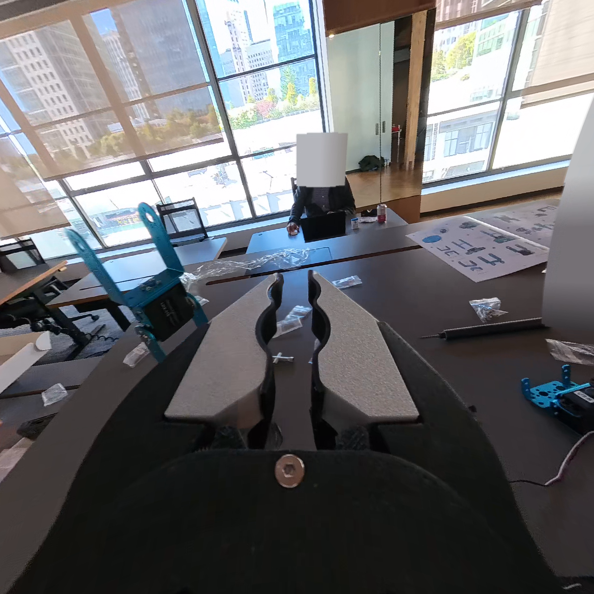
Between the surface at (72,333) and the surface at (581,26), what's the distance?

As the crow flies, the surface at (72,333) to the surface at (581,26) is 6.08 meters.

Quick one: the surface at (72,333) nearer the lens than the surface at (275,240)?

no

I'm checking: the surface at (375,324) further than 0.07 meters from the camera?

yes

